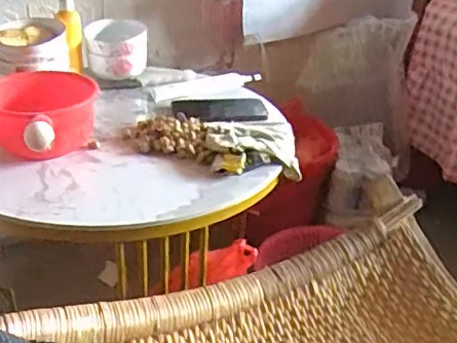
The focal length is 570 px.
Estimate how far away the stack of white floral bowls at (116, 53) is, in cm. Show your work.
Opposite edges: (84, 48), (147, 48)
Physical span ~ 12.5 cm
Apparent span = 147 - 84 = 63 px
Depth = focal length * physical span / apparent span = 570 * 12.5 / 63 = 113.1 cm
